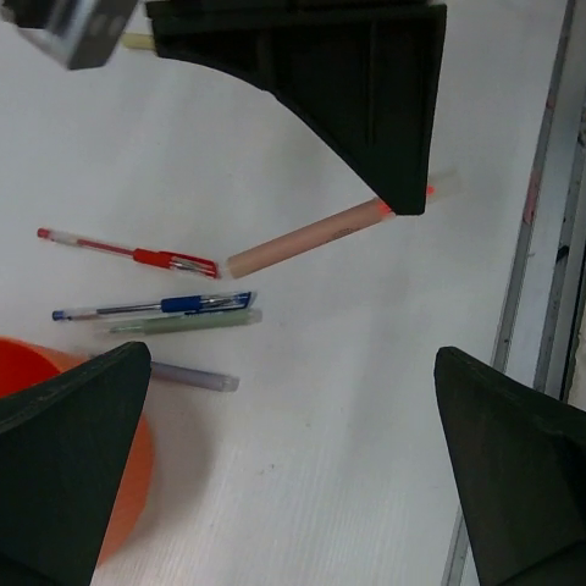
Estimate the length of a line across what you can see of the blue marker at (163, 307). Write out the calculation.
Actual size ≈ 15.0 cm
Edges: (52, 316), (253, 300)
Size in pixels = √((253 - 52)² + (316 - 300)²) = 202 px
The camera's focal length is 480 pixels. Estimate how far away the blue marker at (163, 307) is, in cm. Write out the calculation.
Depth = focal length · actual size / size in pixels = 480 · 15.0 / 202 = 35.6 cm
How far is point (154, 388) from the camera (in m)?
0.332
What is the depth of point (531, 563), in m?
0.085
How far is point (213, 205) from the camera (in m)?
0.364
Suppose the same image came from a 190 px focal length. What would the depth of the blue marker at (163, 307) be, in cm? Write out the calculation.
Depth = focal length · actual size / size in pixels = 190 · 15.0 / 202 = 14.1 cm
